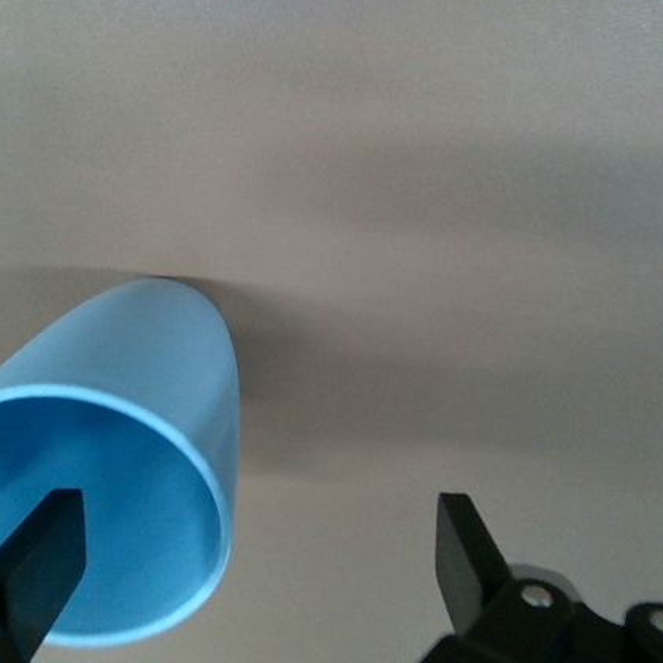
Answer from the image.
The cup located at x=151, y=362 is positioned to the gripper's left.
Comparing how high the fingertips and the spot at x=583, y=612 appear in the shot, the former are higher.
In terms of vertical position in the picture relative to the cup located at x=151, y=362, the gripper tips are further down.
